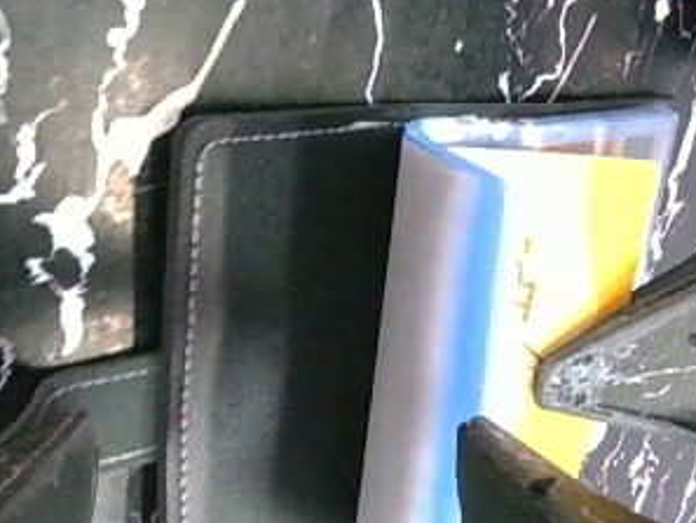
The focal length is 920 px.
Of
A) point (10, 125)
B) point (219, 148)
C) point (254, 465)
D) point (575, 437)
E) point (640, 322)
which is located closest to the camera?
point (10, 125)

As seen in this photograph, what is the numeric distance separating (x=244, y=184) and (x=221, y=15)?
2.8 centimetres

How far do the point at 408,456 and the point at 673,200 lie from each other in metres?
0.133

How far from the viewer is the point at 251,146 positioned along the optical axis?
156mm

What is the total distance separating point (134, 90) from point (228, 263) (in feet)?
0.115

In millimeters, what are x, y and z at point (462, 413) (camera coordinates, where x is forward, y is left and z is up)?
(174, -22, -29)

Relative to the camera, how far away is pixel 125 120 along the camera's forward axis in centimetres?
14.4

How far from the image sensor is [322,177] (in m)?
0.169

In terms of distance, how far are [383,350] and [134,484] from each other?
5.8 cm

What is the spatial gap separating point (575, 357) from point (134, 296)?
0.341ft

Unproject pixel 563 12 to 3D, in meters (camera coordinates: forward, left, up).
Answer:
(0.211, -0.048, 0.055)

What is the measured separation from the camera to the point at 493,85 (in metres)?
0.202

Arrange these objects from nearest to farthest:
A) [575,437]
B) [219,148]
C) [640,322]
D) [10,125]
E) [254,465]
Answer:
1. [10,125]
2. [219,148]
3. [254,465]
4. [640,322]
5. [575,437]

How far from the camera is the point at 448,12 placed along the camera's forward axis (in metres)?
0.186

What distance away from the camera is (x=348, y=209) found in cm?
17.7

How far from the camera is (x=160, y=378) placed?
0.162m

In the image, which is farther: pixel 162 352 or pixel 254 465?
pixel 254 465

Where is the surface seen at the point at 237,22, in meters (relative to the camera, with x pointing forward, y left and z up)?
(0.153, 0.018, 0.039)

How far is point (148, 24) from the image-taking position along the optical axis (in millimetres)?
141

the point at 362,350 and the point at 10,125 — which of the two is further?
the point at 362,350

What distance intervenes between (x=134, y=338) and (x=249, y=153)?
0.123ft

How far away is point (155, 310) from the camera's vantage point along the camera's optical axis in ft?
0.518

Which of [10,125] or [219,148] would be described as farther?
[219,148]
